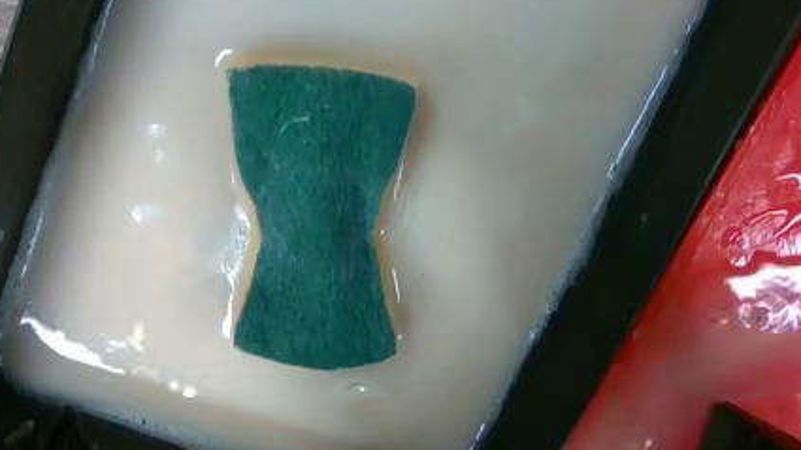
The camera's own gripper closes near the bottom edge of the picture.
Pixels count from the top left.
Tool tip up/down in camera frame to the wet cream tray @ <583, 34>: up
distance from fingertips to the green sponge @ <323, 215> (inches): 3.8
fingertip-to-wet cream tray @ <583, 34> lateral offset (inches): 2.4 to the right
fingertip plane to the wet cream tray @ <583, 34> (inches): 5.2
